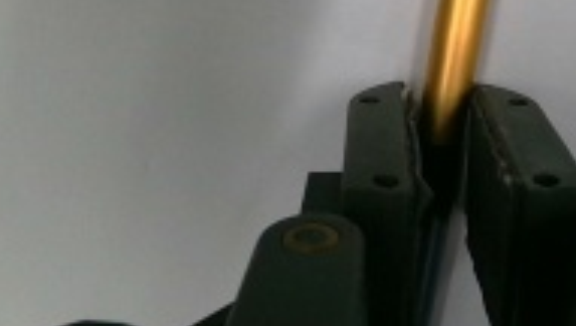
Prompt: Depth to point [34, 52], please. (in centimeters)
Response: 11.0 centimeters or so.

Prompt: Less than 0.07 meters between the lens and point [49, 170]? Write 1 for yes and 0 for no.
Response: 0

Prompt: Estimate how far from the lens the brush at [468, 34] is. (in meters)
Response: Somewhere near 0.095 meters.

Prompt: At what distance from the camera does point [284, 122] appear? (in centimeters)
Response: Depth: 10.6 centimeters.

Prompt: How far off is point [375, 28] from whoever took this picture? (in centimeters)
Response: Point [375, 28] sits about 9.9 centimeters away.

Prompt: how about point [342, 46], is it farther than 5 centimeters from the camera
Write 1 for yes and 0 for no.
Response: 1

